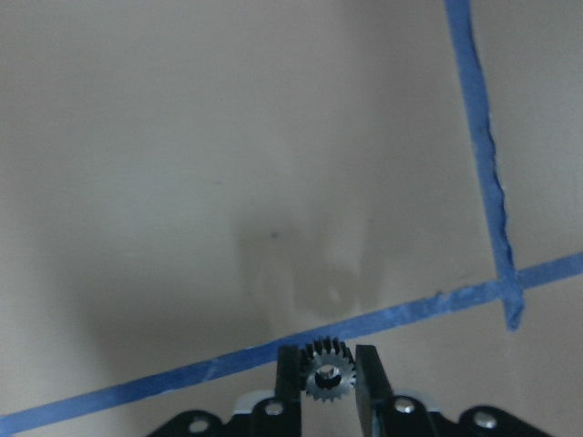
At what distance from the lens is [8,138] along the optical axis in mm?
164

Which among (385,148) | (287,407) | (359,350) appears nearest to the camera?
(287,407)

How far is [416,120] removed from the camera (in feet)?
0.56

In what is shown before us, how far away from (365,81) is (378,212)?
0.175 feet

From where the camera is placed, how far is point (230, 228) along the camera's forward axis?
6.93 inches

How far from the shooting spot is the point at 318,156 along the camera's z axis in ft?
0.56

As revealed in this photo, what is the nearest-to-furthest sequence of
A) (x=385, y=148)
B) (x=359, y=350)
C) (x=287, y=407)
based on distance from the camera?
1. (x=287, y=407)
2. (x=359, y=350)
3. (x=385, y=148)

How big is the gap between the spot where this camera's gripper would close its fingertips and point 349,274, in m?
0.04

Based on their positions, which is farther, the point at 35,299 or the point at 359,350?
the point at 35,299

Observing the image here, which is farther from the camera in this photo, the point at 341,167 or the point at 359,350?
the point at 341,167

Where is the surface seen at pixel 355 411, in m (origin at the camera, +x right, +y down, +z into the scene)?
(0.029, 0.090, 0.197)

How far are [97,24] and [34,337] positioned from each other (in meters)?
0.13

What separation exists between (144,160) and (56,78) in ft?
0.14

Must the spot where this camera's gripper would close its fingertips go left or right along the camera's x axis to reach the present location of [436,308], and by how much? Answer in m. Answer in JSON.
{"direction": "right", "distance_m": 0.051}

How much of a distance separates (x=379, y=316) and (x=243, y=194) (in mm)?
80

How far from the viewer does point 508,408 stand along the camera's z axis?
20.1 centimetres

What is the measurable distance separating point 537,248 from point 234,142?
0.14 metres

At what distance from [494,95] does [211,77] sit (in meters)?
0.11

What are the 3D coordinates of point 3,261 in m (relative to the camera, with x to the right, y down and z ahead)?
(-0.120, 0.017, 0.174)

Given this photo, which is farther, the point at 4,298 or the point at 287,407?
the point at 4,298

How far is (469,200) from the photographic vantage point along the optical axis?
0.586 ft

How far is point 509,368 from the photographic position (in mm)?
197

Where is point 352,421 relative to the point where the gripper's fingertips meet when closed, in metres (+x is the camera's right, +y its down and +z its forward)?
(0.015, 0.037, 0.038)

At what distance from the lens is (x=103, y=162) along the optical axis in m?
0.17

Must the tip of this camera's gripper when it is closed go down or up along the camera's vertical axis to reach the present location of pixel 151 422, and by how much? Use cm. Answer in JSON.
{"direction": "down", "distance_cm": 3.6}

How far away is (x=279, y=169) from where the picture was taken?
0.564ft

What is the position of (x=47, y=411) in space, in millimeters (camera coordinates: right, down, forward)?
(-111, 86, 189)
